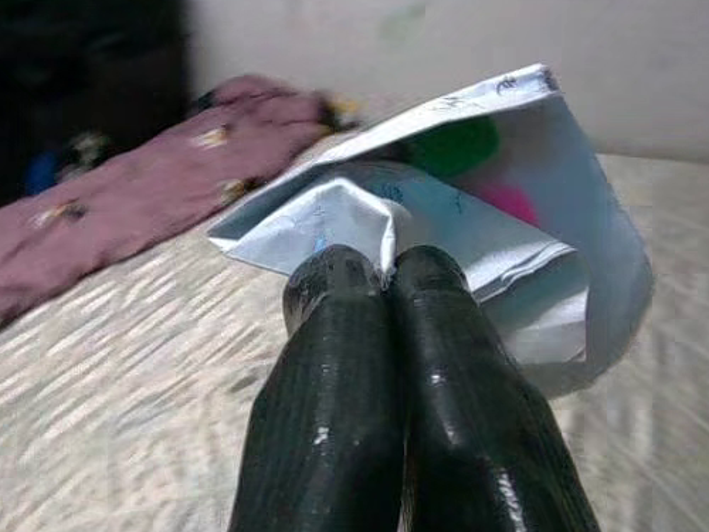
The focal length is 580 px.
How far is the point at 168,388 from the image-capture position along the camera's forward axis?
651 millimetres

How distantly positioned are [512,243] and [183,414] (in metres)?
0.558

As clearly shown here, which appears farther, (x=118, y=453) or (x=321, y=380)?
(x=118, y=453)

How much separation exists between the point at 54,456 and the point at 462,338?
0.622 metres

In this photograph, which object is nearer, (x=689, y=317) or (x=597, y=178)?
(x=597, y=178)

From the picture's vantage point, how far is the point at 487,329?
2.89 inches

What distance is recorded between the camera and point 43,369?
0.696 metres

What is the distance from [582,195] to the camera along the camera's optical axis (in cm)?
12.8

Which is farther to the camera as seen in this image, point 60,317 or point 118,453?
point 60,317

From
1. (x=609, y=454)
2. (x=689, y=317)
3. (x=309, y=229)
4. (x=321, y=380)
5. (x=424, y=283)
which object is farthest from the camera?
(x=689, y=317)

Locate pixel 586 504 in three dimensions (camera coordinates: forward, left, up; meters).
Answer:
(0.062, -0.025, -0.025)

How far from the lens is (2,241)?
95.7 centimetres

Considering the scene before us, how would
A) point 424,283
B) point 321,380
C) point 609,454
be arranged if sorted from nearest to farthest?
point 321,380 → point 424,283 → point 609,454

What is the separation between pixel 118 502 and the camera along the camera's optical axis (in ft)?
1.703

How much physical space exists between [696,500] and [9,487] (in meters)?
0.624

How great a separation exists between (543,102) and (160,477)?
530mm

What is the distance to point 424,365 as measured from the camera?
0.067m

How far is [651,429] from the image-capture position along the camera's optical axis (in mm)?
573

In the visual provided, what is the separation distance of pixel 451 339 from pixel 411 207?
0.197 feet

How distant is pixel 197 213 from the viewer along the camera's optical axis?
104.7cm

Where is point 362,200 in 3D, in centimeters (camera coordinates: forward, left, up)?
(11.9, -0.2, 1.4)

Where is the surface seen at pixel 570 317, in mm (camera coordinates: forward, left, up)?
(125, -46, -11)

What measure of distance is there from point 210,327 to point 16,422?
0.794ft
